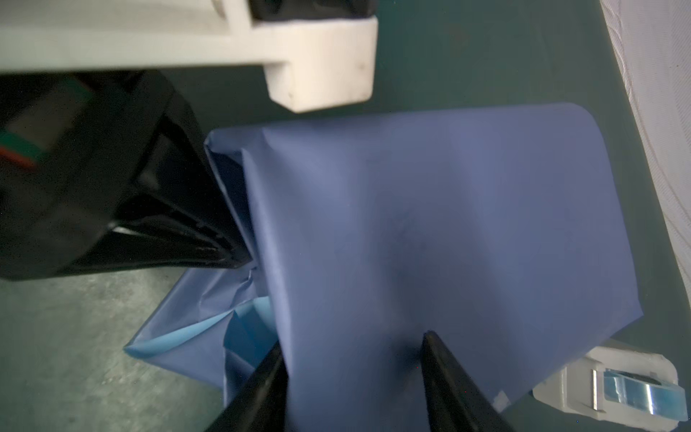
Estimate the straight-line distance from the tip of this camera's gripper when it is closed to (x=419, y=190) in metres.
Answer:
0.066

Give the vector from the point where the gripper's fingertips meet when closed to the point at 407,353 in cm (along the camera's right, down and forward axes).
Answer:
(2.2, 0.3, 0.0)

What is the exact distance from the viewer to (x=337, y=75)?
68 millimetres

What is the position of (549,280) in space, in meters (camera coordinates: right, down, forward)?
(0.108, 0.038, 0.133)

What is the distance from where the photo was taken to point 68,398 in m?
0.113

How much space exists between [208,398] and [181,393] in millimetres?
14

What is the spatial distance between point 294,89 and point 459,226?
0.297 feet

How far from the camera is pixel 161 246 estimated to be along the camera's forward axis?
10.0 centimetres

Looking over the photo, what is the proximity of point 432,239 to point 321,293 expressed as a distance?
53mm

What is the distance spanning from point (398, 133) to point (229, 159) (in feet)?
0.225

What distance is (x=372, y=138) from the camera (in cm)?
10.0

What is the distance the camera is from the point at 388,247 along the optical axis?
0.097m

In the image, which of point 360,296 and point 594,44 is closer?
point 360,296

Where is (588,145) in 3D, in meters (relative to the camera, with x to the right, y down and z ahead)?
(0.163, -0.040, 0.167)

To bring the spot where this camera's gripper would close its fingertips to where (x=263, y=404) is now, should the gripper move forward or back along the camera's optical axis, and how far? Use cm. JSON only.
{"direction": "back", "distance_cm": 3.2}

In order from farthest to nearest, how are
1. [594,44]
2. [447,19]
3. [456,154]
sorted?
[594,44]
[447,19]
[456,154]

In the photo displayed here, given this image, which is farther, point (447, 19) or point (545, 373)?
point (447, 19)

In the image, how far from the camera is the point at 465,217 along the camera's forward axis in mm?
117

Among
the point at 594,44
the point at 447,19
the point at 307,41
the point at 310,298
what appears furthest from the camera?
the point at 594,44

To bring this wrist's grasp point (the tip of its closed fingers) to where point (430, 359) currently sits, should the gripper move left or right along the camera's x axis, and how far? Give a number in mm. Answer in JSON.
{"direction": "right", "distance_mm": 26}

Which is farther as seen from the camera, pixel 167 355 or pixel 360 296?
pixel 167 355

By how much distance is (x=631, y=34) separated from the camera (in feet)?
1.091

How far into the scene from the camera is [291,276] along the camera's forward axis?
0.263 feet

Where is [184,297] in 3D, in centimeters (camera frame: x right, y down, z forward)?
(-9.3, 4.7, 13.2)

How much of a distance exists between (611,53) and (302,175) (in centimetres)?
50.1

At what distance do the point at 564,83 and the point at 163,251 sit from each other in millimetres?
414

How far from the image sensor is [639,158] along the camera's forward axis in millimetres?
333
